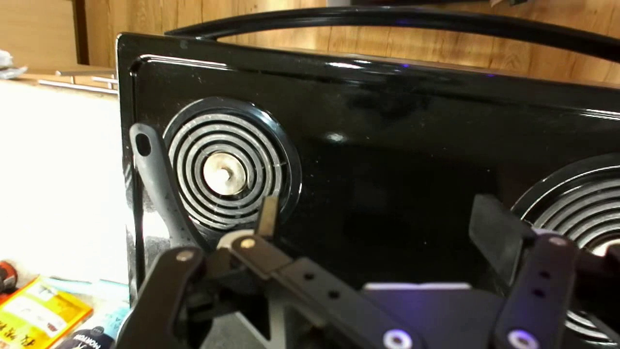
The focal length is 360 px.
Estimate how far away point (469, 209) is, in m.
0.403
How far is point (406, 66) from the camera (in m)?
0.370
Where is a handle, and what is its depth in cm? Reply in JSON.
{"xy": [151, 160], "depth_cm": 34.2}
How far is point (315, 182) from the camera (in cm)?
42.8
